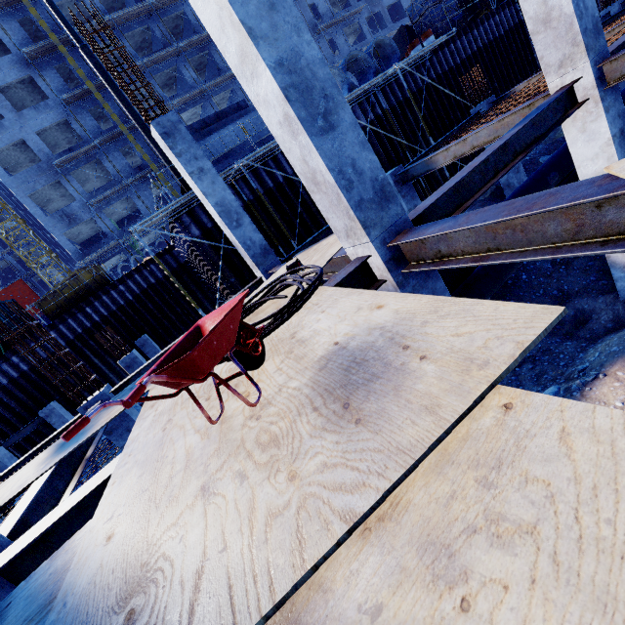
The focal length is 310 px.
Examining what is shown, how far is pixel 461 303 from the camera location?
5.00ft

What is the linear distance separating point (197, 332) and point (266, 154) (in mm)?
11769

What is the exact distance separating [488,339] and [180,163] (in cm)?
785

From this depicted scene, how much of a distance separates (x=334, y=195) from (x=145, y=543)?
127 inches

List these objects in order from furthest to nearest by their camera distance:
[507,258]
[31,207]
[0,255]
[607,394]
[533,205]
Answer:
[0,255] → [31,207] → [607,394] → [507,258] → [533,205]

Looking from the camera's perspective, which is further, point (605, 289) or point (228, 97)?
point (228, 97)

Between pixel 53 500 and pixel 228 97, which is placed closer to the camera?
pixel 53 500

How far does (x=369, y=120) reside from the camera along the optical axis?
46.7 feet

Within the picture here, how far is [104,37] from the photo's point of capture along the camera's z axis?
2944 cm

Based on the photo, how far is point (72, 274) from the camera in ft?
57.4

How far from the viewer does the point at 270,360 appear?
2.42 m

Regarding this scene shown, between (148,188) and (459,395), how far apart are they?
37.2m

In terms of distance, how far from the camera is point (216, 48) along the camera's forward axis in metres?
33.4

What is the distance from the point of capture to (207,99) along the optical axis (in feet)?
109

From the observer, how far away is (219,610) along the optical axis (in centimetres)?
93

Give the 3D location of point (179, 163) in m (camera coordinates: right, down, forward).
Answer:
(-3.08, -3.44, 7.22)

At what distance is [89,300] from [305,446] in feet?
65.2

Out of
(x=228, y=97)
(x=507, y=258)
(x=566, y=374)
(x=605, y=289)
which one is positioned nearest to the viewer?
(x=507, y=258)

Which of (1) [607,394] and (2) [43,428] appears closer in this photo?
(1) [607,394]

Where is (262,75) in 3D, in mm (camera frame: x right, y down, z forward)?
(-487, -2294, 3027)

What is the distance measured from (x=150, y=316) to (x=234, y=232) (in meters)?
13.1

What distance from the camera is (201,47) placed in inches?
1292

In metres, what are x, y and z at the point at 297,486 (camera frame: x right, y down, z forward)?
(-0.06, 0.65, 1.16)
